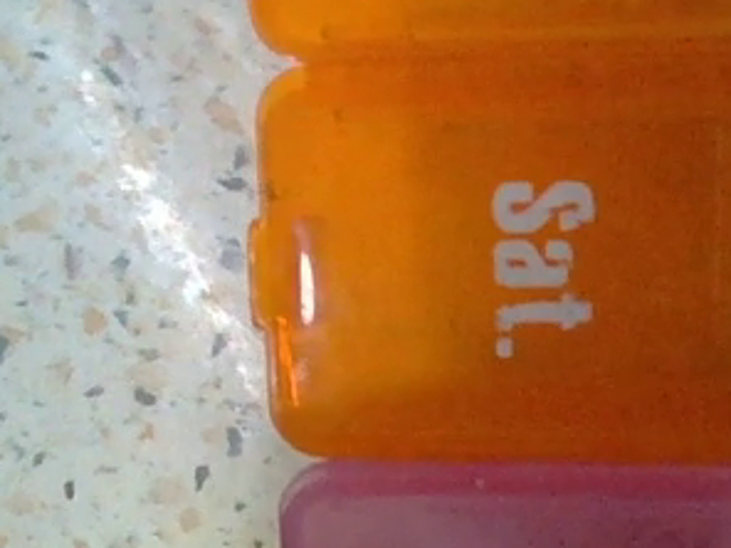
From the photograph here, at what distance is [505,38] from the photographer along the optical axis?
7.1 cm

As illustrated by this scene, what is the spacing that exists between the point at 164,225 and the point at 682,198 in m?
0.053

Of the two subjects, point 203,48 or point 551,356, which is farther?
point 203,48

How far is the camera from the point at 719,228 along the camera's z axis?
0.224ft

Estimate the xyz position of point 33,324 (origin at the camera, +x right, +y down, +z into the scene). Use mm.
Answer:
(-33, 5, 105)

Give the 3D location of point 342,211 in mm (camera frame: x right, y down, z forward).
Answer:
(-2, -5, 75)

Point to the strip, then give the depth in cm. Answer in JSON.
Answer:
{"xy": [529, 267], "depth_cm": 7.2}

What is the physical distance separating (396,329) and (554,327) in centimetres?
1.2

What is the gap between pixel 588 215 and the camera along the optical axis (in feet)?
0.231

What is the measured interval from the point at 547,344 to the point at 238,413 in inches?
1.55

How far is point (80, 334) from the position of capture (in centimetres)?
10.4

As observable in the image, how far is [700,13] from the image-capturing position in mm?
67

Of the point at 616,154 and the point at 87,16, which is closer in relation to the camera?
the point at 616,154

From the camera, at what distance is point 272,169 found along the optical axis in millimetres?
76

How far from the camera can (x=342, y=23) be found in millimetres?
73

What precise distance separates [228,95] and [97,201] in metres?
0.017

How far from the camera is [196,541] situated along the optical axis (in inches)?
4.07
